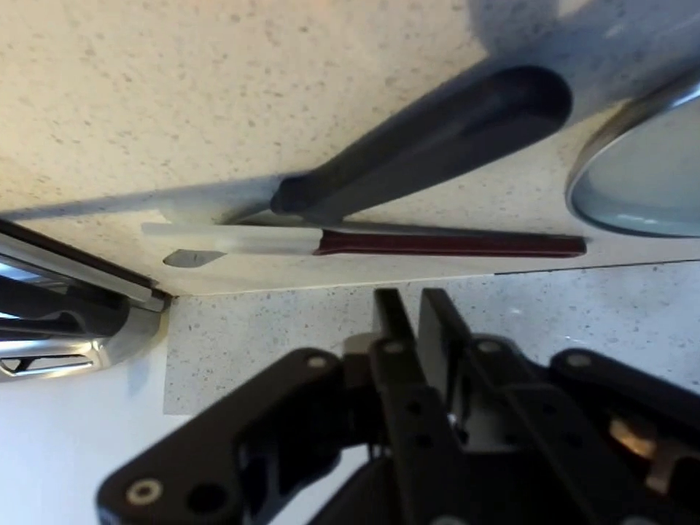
Query: What distance separates the straight pale blade at x=259, y=240 from the camera?
Result: about 26 cm
Query: I'd like the distance from the camera to pixel x=430, y=173.
Result: about 19 cm
Query: How far away does pixel x=430, y=393 sit from the point where this was shot?
Result: about 10 cm
Query: Say which is more distant from the camera: pixel x=325, y=161 or pixel x=528, y=417.
Result: pixel x=325, y=161
Query: distance camera pixel x=597, y=261
Result: about 37 cm
Query: Guess how far pixel x=342, y=320 is from the lens.
Result: about 42 cm
Query: Find the distance between pixel x=624, y=180 and the camera.
Result: about 21 cm
